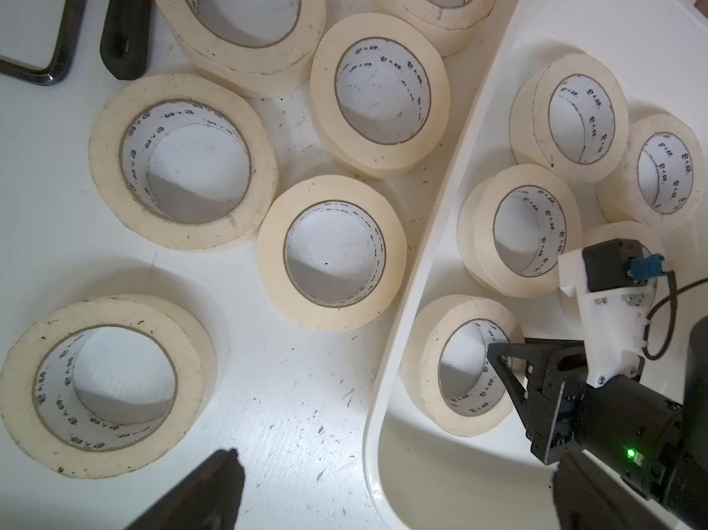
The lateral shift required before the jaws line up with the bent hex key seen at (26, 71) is 256 mm to the left.
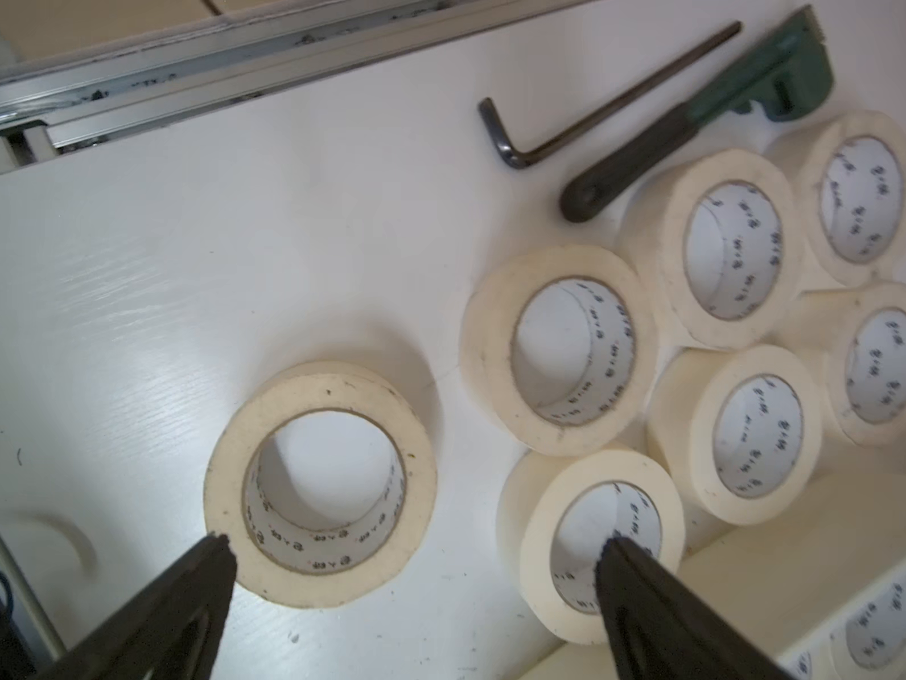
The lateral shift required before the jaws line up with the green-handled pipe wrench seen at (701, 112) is 190 mm to the right.
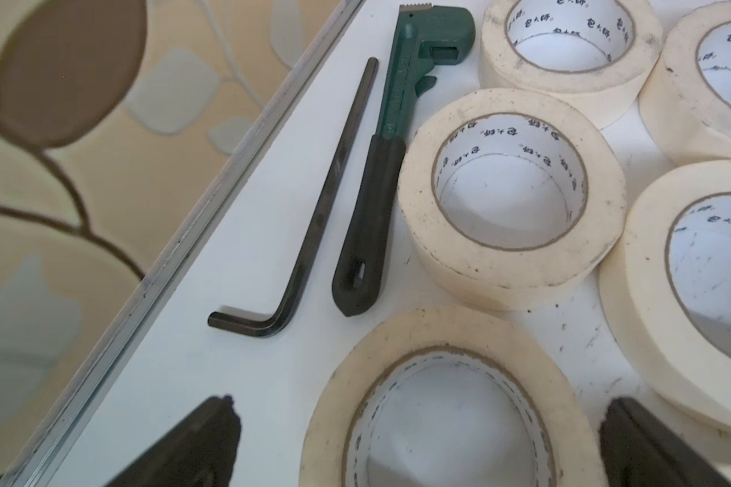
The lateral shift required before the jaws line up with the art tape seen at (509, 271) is 42 mm to the right.
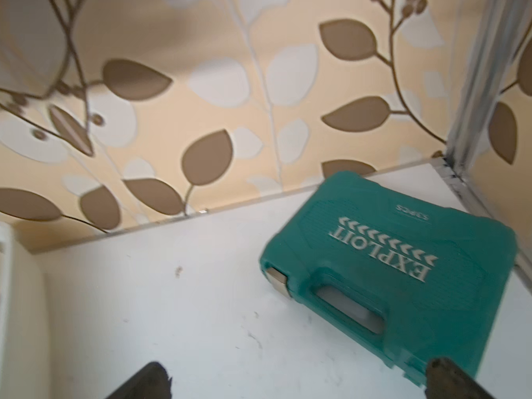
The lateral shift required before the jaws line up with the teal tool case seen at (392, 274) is 103 mm to the right.
